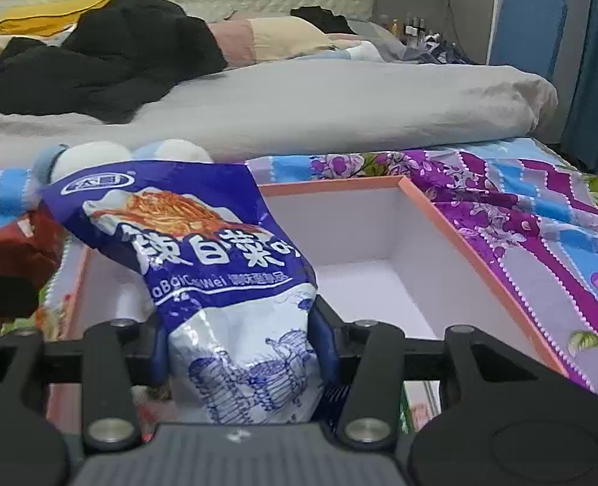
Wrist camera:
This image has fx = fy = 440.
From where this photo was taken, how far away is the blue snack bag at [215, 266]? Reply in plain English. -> 13 centimetres from the camera.
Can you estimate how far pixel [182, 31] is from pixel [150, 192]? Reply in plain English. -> 87 centimetres or so.
